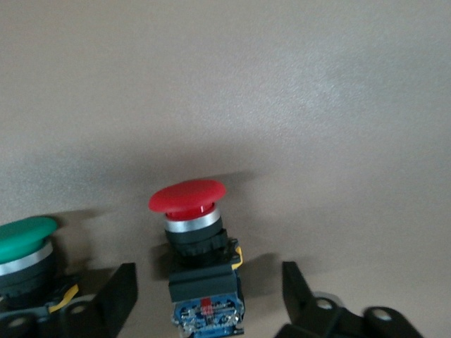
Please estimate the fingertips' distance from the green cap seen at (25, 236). 98 mm
